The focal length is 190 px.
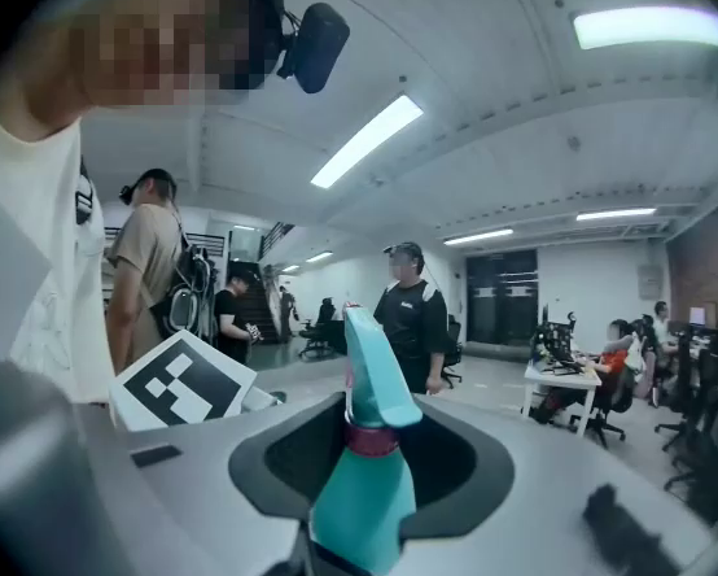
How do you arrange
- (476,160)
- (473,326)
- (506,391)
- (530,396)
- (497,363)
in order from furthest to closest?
(473,326) → (497,363) → (506,391) → (476,160) → (530,396)

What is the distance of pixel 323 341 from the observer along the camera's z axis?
4473 mm

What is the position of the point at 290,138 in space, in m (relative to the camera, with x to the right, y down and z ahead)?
(-0.731, -1.582, 1.768)

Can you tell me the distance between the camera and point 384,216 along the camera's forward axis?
3.539 metres

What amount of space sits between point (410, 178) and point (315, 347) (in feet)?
12.641

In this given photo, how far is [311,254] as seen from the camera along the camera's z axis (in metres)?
5.373

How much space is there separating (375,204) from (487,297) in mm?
3775

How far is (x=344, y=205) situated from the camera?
3021 millimetres

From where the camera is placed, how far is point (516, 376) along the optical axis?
279.1 cm

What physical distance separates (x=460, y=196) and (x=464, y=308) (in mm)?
3266

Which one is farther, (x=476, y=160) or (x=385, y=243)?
(x=385, y=243)

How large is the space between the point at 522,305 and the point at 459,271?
182.0cm

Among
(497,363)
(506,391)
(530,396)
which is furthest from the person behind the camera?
(497,363)

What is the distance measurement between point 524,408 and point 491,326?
12.647ft

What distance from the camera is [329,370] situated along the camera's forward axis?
3.630m

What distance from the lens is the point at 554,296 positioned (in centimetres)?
322.4

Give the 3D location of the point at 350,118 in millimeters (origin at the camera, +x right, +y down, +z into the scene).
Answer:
(-99, -1577, 1529)

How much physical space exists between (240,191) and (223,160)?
2.352 feet

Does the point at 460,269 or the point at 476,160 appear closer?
the point at 476,160

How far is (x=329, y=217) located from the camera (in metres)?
3.349

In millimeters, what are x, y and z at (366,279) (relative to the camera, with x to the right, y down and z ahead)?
(160, -191, 4403)

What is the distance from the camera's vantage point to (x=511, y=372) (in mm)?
3006
